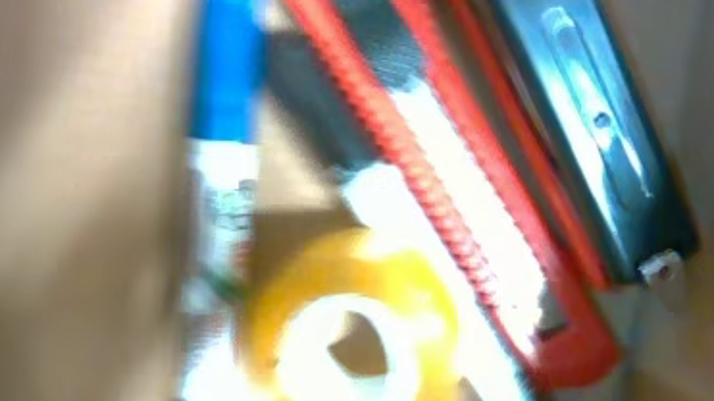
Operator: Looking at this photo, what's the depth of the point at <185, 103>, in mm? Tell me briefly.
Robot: Estimated at 173 millimetres.
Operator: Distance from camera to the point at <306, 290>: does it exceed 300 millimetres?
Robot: no
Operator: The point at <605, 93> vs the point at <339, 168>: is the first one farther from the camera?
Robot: no
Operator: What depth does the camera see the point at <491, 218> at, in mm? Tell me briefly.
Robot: Maybe 163 millimetres.
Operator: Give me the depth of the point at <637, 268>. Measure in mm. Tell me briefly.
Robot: Approximately 145 millimetres.
